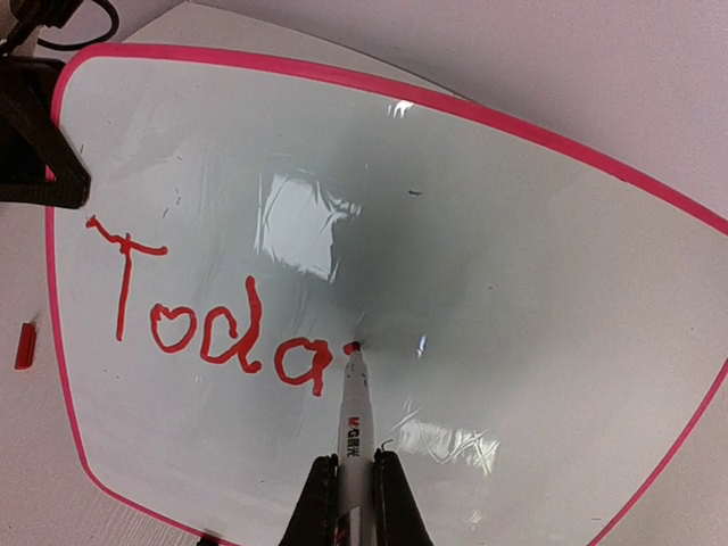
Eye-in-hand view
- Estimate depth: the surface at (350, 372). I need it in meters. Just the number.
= 0.141
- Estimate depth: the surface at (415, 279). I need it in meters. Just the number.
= 0.145
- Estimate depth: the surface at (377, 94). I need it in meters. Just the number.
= 0.124
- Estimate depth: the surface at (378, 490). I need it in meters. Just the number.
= 0.075
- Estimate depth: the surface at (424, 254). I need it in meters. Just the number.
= 0.142
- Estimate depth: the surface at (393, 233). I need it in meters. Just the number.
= 0.141
